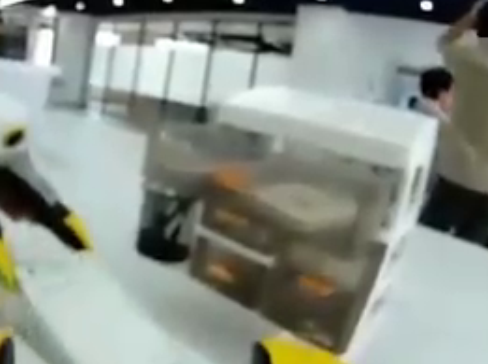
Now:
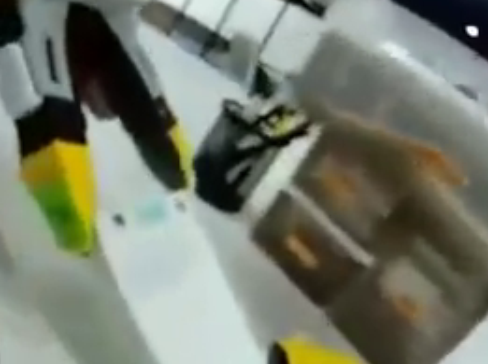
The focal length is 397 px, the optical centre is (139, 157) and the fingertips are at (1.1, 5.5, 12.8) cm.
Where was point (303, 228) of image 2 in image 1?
[219, 256]
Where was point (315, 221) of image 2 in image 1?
[225, 247]
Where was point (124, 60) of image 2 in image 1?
[28, 188]
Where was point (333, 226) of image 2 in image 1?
[238, 247]
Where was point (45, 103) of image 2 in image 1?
out of view
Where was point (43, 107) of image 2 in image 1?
out of view
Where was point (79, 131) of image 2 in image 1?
out of view
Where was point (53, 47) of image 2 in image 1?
out of view
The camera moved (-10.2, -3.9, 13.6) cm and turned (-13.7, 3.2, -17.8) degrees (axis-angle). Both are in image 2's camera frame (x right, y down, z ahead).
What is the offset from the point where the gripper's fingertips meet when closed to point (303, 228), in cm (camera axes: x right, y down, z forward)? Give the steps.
Same point in image 1: (219, 256)
Lens distortion: too large to triangulate
Depth by eye ≈ 33.0 cm
Right of the camera ≈ 14.7 cm
Down from the camera ≈ 6.4 cm
From the fingertips = (right, down, depth) − fingertips = (14.7, 6.4, 33.0) − (1.1, 5.5, 12.8) = (13.6, 0.9, 20.2) cm
Between the fingers? no
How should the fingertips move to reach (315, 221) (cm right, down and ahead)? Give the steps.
Same point in image 1: (225, 247)
Lens distortion: too large to triangulate
Depth by eye ≈ 32.3 cm
Right of the camera ≈ 15.4 cm
Down from the camera ≈ 5.6 cm
From the fingertips = (right, down, depth) − fingertips = (15.4, 5.6, 32.3) − (1.1, 5.5, 12.8) = (14.3, 0.1, 19.5) cm
Between the fingers? no
